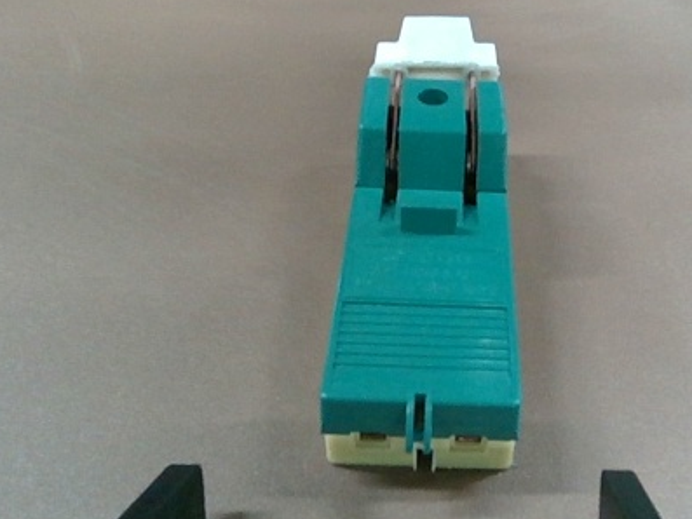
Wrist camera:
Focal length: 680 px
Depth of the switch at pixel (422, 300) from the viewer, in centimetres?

16.1 centimetres

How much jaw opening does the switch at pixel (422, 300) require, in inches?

1.7 inches

